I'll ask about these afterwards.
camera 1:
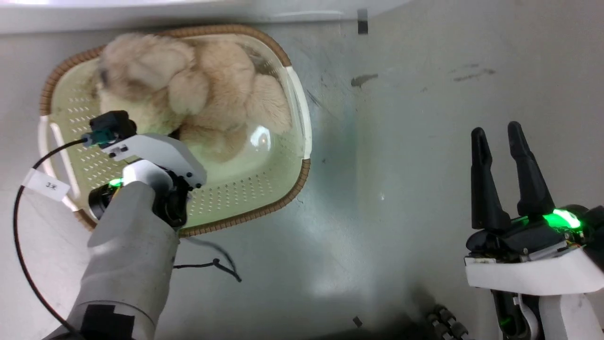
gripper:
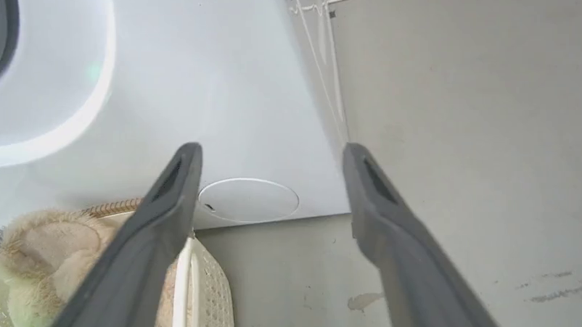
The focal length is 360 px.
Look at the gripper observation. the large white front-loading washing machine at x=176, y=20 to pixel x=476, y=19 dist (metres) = 0.54
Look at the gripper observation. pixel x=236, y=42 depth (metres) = 0.22
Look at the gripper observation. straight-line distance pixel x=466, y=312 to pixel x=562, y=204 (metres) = 0.43
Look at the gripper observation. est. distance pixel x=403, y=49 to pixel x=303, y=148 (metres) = 0.37
